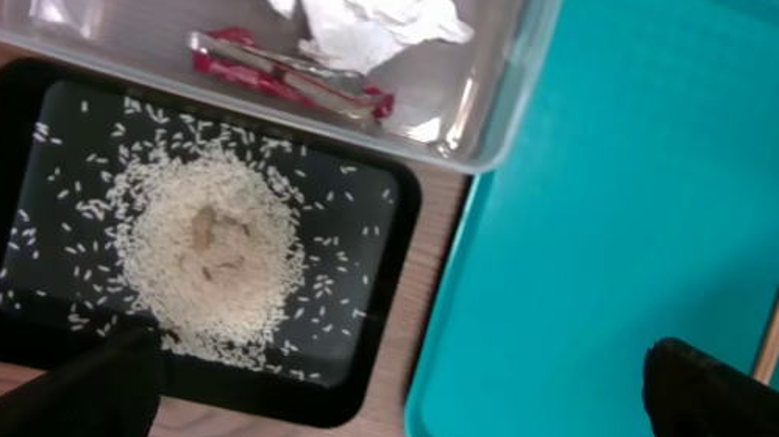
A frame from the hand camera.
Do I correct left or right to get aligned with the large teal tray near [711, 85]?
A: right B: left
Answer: A
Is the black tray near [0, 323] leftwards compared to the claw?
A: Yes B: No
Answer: A
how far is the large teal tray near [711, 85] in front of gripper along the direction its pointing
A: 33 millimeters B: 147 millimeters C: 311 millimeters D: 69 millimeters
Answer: C
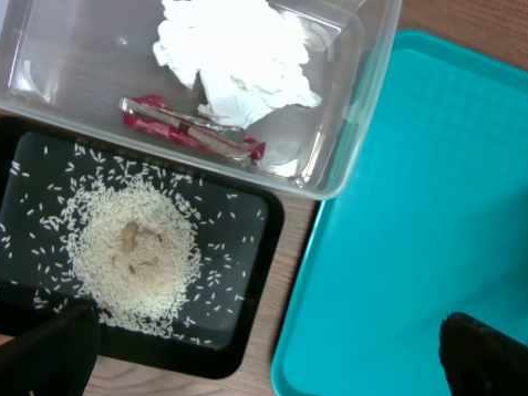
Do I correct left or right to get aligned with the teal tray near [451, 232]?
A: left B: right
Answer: B
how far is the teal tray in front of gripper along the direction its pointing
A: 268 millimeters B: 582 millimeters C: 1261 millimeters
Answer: A
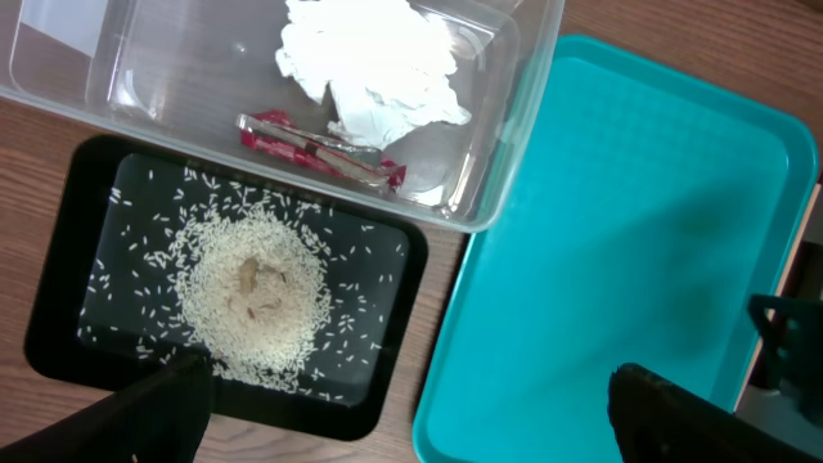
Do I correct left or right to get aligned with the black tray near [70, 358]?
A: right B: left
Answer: B
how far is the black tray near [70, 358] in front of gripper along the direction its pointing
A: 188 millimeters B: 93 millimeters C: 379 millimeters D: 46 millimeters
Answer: A
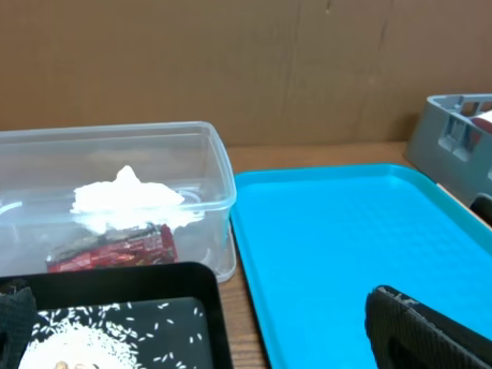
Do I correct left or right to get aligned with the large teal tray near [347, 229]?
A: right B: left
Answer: A
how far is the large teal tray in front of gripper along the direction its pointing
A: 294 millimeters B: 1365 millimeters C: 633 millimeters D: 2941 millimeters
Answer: A
